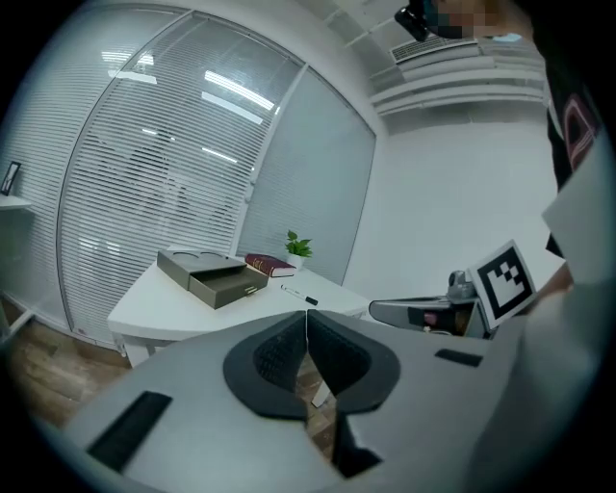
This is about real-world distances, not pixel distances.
<question>Report the point-to-point distance between the spot at <308, 300> and the spot at <280, 122>.</question>
<answer>Roughly 103.4 cm</answer>
<question>Now find how far the spot at <345, 258> is from the spot at <306, 229>.</question>
<answer>Roughly 55.5 cm</answer>
<question>How far apart, point to point, are the spot at <322, 135> and the spot at <237, 125>?</question>
<answer>Roughly 64.8 cm</answer>
<question>At what distance from the camera does the spot at <237, 125> appear?</question>
<answer>Roughly 62.2 cm</answer>
